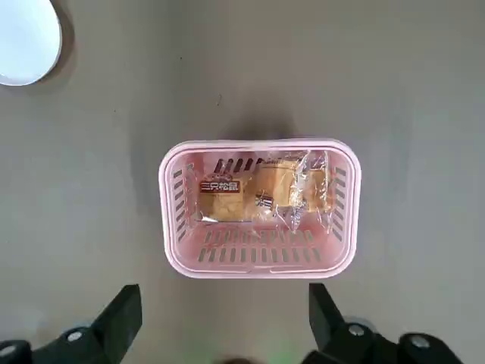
Question: To end up at the white plate @ (x=31, y=37), should the pink basket @ (x=202, y=249) be nudged left or right?
Answer: Left.

Question: In terms of width, is the pink basket @ (x=202, y=249) larger than 12 centimetres? Return a boolean.
Answer: True

Question: On the screen, which way vertically is the pink basket @ (x=202, y=249) from the white plate @ (x=31, y=37)? Up or down?
Answer: Down.

